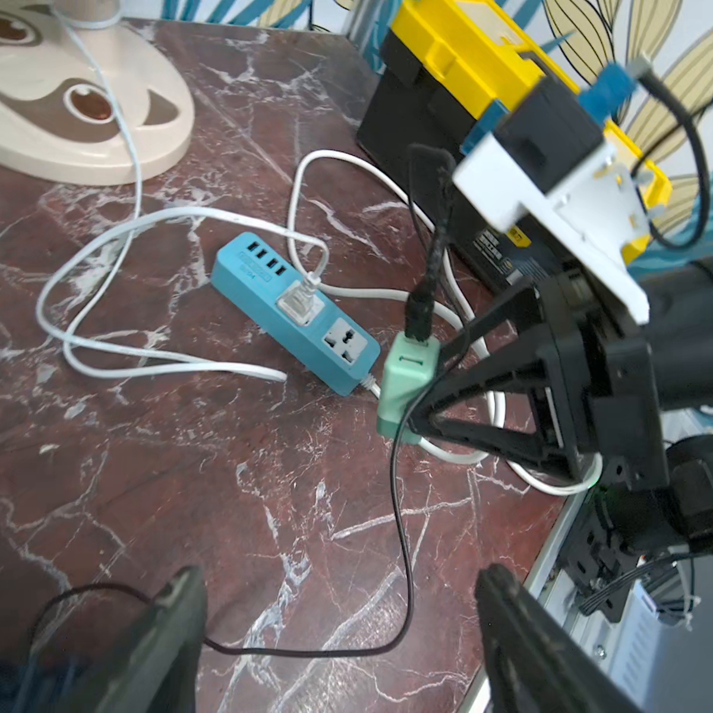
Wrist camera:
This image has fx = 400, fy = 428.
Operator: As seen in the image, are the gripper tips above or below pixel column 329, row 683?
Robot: Above
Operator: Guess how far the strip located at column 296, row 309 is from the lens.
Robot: Approx. 33.8 cm
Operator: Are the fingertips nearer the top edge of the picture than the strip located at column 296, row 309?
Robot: No
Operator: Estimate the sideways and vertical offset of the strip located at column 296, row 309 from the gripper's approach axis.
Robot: Left by 3.6 cm and down by 3.2 cm
